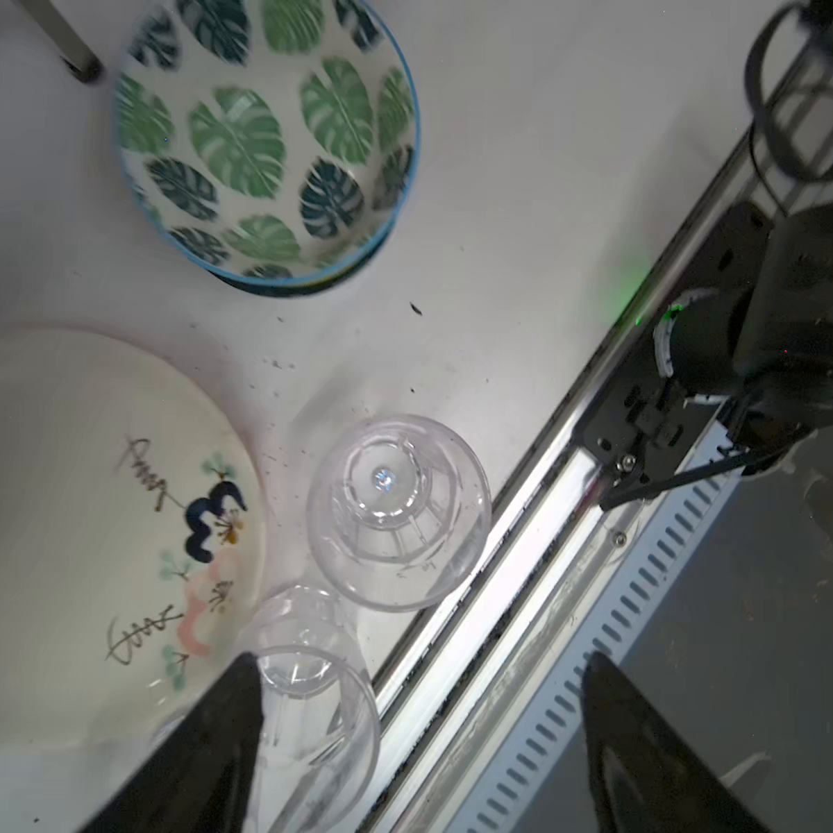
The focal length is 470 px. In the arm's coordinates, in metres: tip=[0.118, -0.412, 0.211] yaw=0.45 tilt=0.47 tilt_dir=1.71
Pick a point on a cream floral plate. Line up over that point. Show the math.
Cream floral plate: pixel (43, 518)
Where the gripper would land: (362, 488)
Error right in the image ≈ -0.168 m
Error up in the image ≈ -0.007 m
Image right, in the arm's axes = (cos(yaw), sin(yaw)) = (cos(0.45), sin(0.45)) = (0.900, 0.435)
Image up, in the arm's axes = (-sin(yaw), cos(yaw)) = (-0.435, 0.900)
Move = error right × image right + error up × image up = -0.168 × (0.900, 0.435) + (-0.007) × (-0.435, 0.900) = (-0.148, -0.079) m
Goal = tip + move = (0.118, -0.412) + (-0.148, -0.079) = (-0.030, -0.491) m
Distance to move = √((-0.148)² + (-0.079)²) = 0.168 m
Lined up already (within 0.02 m)? 0.168 ≥ 0.02, so no
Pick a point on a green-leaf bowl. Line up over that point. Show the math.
Green-leaf bowl: pixel (265, 94)
Where the gripper would land: (362, 488)
Error right in the image ≈ -0.049 m
Error up in the image ≈ 0.193 m
Image right, in the arm's axes = (cos(yaw), sin(yaw)) = (cos(0.45), sin(0.45)) = (0.900, 0.435)
Image up, in the arm's axes = (-sin(yaw), cos(yaw)) = (-0.435, 0.900)
Move = error right × image right + error up × image up = -0.049 × (0.900, 0.435) + 0.193 × (-0.435, 0.900) = (-0.128, 0.152) m
Goal = tip + move = (0.118, -0.412) + (-0.128, 0.152) = (-0.010, -0.260) m
Distance to move = √((-0.128)² + 0.152²) = 0.199 m
Lined up already (within 0.02 m)? 0.199 ≥ 0.02, so no
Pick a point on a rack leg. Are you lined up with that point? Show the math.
Rack leg: pixel (85, 64)
Where the gripper would land: (362, 488)
Error right in the image ≈ -0.152 m
Error up in the image ≈ 0.224 m
Image right, in the arm's axes = (cos(yaw), sin(yaw)) = (cos(0.45), sin(0.45)) = (0.900, 0.435)
Image up, in the arm's axes = (-sin(yaw), cos(yaw)) = (-0.435, 0.900)
Move = error right × image right + error up × image up = -0.152 × (0.900, 0.435) + 0.224 × (-0.435, 0.900) = (-0.234, 0.135) m
Goal = tip + move = (0.118, -0.412) + (-0.234, 0.135) = (-0.116, -0.277) m
Distance to move = √((-0.234)² + 0.135²) = 0.270 m
Lined up (within 0.02 m)? 0.270 ≥ 0.02, so no
